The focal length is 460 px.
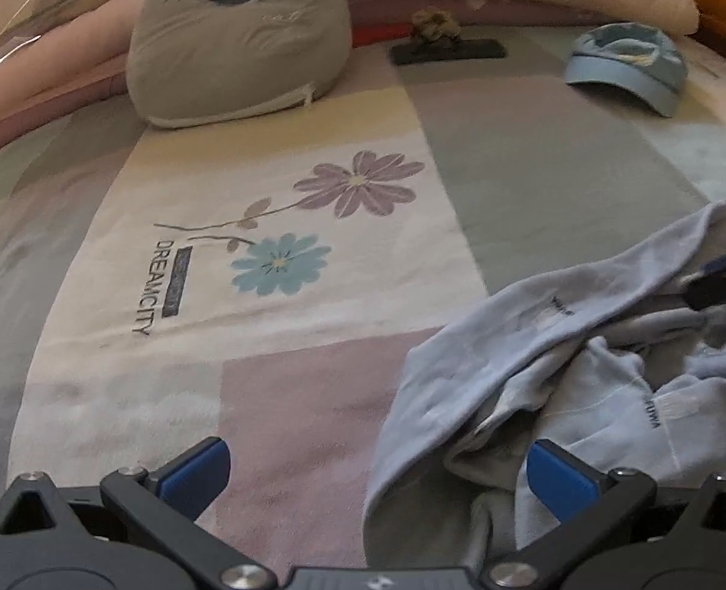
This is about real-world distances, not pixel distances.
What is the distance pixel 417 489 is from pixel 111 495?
0.483ft

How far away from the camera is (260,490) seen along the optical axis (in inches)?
8.60

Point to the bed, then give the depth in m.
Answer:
(151,386), 0.271 m

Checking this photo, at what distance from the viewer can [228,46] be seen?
1.623ft

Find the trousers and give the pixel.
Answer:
(660, 386)

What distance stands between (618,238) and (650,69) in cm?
35.2

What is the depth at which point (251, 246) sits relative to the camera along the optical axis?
0.354 m

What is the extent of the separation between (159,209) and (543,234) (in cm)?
34.6

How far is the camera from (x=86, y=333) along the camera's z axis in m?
0.311

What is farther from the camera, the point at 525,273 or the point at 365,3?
the point at 365,3

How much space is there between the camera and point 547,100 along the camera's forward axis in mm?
470

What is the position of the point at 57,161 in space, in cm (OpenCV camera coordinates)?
(-46.4, -21.3, 56.3)

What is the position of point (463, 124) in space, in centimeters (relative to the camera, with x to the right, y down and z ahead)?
(10.1, -17.7, 44.1)

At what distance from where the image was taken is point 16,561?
4.8 centimetres

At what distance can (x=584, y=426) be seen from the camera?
17.2 centimetres

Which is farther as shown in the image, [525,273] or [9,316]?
[9,316]

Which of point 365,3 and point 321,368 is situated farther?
point 365,3

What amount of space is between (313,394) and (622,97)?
51.9 cm

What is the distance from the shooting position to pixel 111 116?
0.634 meters
